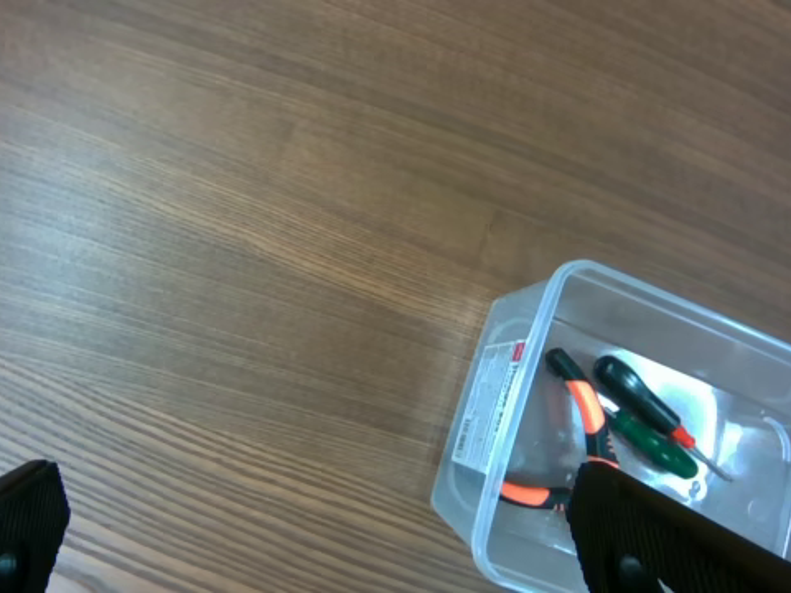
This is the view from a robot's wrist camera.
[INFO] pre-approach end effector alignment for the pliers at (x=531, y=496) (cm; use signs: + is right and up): (14, -21)
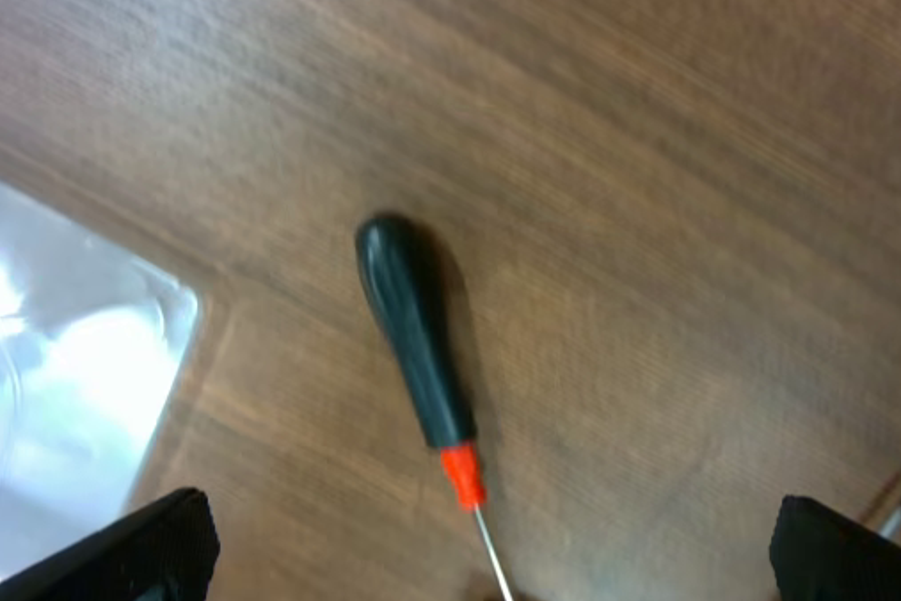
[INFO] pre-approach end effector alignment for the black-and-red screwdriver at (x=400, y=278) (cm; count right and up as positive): (-3, 1)
